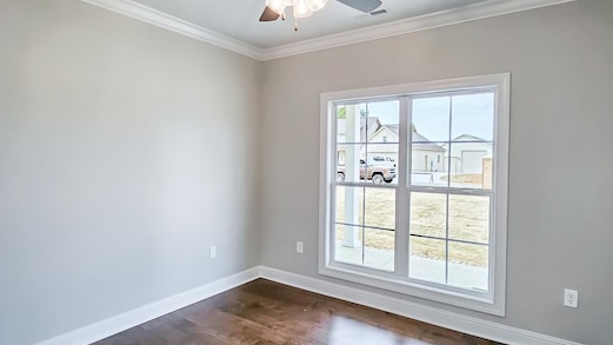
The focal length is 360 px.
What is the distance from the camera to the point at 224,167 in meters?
3.76

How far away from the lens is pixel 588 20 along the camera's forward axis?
253 centimetres

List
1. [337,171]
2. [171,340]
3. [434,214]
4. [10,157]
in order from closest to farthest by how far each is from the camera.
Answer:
[10,157] → [171,340] → [434,214] → [337,171]

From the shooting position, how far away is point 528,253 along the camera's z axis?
277 centimetres

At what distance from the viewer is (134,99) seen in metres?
2.90

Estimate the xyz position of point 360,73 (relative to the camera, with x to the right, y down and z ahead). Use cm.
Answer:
(51, -95, 347)

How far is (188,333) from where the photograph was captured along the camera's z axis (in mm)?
2841

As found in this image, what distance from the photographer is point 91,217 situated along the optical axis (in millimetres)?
2654

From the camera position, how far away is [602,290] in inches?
99.8

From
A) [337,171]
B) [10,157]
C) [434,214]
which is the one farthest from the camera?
[337,171]

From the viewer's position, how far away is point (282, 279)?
405 cm

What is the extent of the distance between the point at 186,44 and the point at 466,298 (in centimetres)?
328

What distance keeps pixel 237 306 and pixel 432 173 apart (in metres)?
2.15

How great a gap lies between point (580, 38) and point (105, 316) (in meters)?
4.01

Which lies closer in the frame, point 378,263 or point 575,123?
point 575,123

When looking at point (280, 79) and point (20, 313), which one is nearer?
point (20, 313)

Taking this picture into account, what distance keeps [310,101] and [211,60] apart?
1.09 m

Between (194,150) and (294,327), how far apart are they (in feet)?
6.02

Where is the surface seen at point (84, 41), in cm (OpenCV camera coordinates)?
(-163, -96, 256)

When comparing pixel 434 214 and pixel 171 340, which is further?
pixel 434 214

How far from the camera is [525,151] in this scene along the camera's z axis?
109 inches

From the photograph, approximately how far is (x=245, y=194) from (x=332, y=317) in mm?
1600

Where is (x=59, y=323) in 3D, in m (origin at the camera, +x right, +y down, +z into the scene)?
(-1.74, 1.06, 2.49)
